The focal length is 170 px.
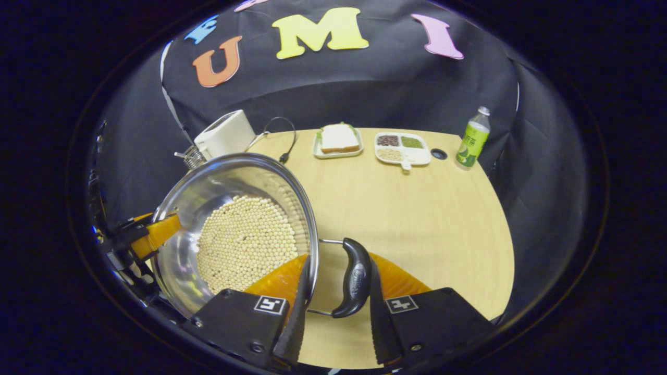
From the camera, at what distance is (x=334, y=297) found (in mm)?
229

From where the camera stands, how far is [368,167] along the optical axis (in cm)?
43.3

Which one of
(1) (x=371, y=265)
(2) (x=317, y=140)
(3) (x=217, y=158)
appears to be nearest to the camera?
(1) (x=371, y=265)

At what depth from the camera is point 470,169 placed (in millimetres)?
368

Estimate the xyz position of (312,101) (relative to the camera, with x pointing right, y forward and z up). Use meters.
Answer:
(-0.094, 0.610, 0.431)

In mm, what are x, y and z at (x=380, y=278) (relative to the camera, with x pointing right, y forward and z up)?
(30, 95, -66)

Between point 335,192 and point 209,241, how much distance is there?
291mm

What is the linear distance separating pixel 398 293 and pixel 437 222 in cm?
28.6

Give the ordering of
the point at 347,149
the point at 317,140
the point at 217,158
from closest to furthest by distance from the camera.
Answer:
1. the point at 217,158
2. the point at 347,149
3. the point at 317,140

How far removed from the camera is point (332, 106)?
0.622 meters

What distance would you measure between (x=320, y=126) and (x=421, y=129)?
46.6 cm

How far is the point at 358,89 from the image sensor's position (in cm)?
54.7

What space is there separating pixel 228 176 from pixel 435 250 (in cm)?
38.9

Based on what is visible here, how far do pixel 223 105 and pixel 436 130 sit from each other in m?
1.044

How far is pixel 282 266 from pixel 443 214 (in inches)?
13.16

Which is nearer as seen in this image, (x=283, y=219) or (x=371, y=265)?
(x=371, y=265)

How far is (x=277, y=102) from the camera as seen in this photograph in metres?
0.614

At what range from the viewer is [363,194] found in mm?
379

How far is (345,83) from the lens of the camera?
53.0cm

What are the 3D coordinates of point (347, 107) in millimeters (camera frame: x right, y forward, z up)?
(53, 619, 400)

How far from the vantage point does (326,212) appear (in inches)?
14.11

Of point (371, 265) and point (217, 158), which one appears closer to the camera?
point (371, 265)

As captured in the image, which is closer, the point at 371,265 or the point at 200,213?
the point at 371,265
